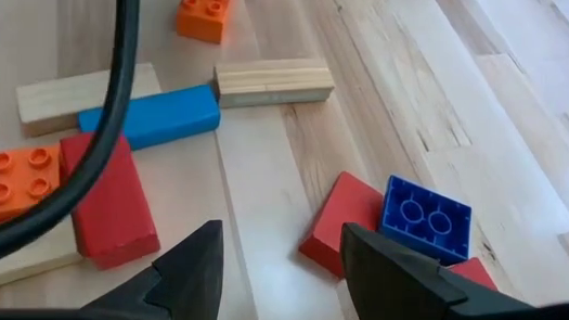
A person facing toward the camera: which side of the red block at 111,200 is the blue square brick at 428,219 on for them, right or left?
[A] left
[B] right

A

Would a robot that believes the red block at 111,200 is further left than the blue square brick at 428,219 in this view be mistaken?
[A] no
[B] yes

A

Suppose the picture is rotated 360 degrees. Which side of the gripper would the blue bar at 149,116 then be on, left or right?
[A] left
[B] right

A

